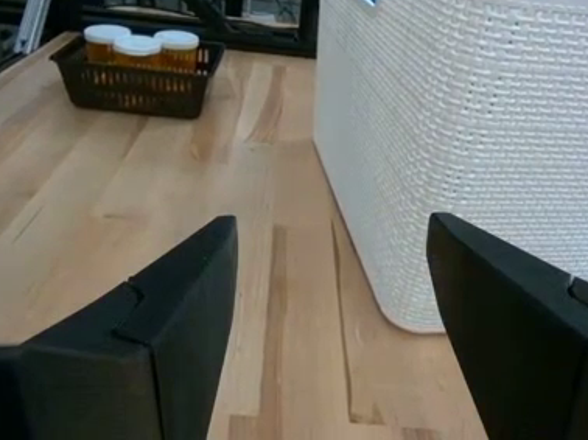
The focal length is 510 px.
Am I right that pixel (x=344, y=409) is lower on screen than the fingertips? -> yes
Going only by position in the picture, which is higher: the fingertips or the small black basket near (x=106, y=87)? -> the small black basket near (x=106, y=87)
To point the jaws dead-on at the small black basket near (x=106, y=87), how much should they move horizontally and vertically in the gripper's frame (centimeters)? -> 19.2 centimeters left; 5.0 centimeters down
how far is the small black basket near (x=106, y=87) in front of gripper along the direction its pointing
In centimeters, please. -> 38.2 centimeters
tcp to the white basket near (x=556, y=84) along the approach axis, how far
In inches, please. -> 4.4 inches
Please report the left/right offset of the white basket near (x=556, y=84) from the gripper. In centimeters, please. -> 9.7 centimeters right
